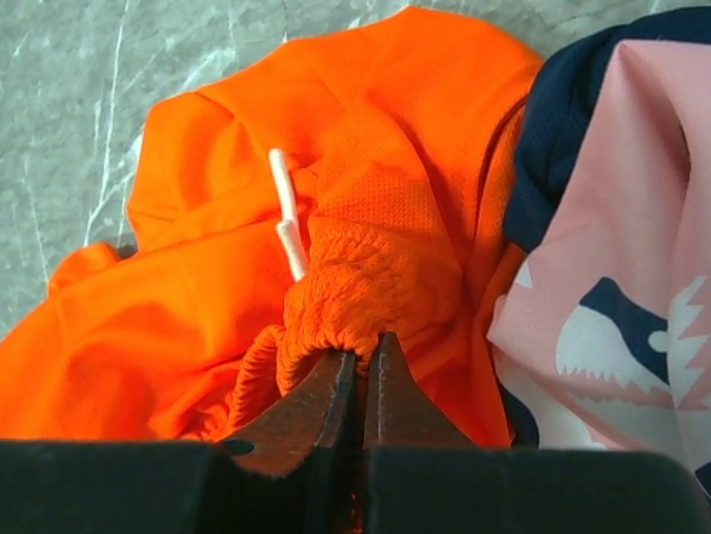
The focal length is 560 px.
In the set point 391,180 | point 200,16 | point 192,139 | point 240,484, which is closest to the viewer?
point 240,484

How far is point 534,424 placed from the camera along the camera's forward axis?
179 mm

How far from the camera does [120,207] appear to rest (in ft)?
1.22

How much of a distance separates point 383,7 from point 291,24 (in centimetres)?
5.3

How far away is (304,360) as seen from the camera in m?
0.13

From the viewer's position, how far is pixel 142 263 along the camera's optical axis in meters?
0.29

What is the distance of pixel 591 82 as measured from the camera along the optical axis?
0.15 metres

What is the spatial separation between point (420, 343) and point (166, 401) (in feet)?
0.56

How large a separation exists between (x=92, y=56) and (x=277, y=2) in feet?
0.47

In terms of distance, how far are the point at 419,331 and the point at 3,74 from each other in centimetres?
40.0

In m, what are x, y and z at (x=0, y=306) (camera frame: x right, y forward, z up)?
(-0.272, 0.443, -0.030)

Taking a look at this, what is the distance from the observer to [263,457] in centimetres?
6.9

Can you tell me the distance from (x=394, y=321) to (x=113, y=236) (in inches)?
11.30

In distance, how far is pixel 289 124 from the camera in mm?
262

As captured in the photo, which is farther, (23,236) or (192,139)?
(23,236)

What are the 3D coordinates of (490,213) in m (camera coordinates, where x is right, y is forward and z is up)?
(0.045, 0.184, 0.018)

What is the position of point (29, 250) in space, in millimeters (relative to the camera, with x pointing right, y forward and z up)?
(-237, 420, 12)

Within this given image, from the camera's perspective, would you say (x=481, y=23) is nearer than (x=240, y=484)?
No

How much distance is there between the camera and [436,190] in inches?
7.52

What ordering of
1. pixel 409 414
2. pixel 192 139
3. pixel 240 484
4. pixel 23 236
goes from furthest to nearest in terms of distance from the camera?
pixel 23 236, pixel 192 139, pixel 409 414, pixel 240 484

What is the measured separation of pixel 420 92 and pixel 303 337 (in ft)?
0.40

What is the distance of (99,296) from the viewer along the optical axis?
292 millimetres
